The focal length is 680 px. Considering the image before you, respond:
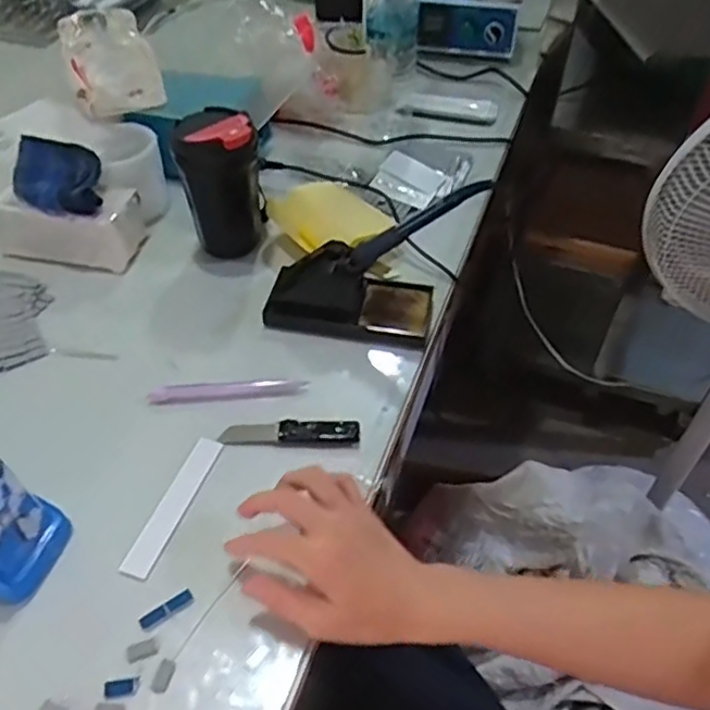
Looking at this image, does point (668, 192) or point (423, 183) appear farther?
point (423, 183)

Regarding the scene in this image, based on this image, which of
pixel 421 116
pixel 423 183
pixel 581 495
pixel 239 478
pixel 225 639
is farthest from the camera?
pixel 581 495

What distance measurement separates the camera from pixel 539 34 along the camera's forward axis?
3.287 feet

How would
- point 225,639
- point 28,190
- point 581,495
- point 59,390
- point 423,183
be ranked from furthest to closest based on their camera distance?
1. point 581,495
2. point 423,183
3. point 28,190
4. point 59,390
5. point 225,639

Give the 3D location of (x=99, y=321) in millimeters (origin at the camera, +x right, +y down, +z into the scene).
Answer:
(-256, -34, 677)

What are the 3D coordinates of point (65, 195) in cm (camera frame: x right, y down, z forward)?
(-29.0, -16.0, 67.6)

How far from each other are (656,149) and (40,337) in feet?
3.01

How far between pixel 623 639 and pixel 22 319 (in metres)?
0.59

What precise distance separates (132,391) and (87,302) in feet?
0.46

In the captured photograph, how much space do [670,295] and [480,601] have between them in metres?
0.55

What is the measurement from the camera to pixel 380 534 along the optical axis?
0.47m

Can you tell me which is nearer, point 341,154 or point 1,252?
point 1,252

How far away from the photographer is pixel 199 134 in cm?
63.7

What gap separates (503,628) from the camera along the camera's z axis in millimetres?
441

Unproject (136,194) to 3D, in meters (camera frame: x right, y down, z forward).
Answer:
(-0.234, -0.172, 0.724)

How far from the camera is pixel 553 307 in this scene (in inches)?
57.94

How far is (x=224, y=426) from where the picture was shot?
0.59 metres

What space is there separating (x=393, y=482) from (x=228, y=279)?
0.53m

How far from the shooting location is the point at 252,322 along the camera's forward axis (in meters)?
0.68

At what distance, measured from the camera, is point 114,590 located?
0.49m

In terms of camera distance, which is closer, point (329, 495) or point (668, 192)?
point (329, 495)

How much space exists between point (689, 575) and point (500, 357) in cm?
66.4

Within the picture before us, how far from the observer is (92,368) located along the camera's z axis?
2.088 feet
